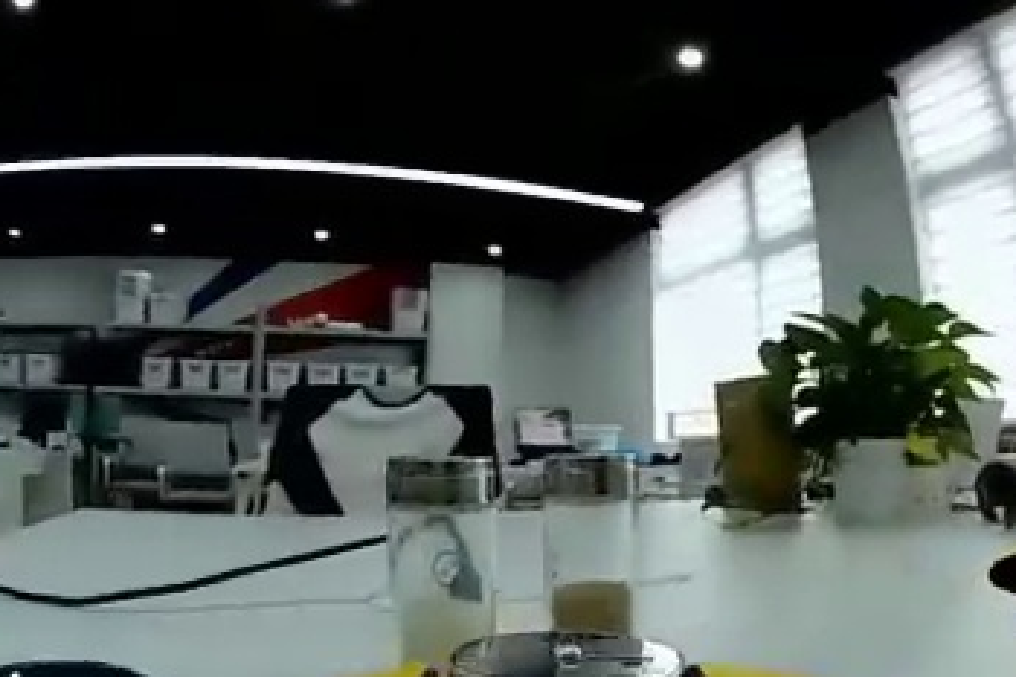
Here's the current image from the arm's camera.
Does dragging the potted plant leftward take it away from the middle of the image?
(1) no
(2) yes
1

With depth measured from the camera, does `depth(the potted plant) > depth(the seasoning bottle at x=584, y=486)` hold?
(1) no
(2) yes
2

Starting your eye at the short shaker jar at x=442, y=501 in the image and moving it to the potted plant, does your gaze move right or left?
(1) left
(2) right
2

For a time-of-flight sensor at the lens, would the potted plant or the seasoning bottle at x=584, y=486 return its echo later? Pick the seasoning bottle at x=584, y=486 or the potted plant.
(1) the seasoning bottle
(2) the potted plant
2

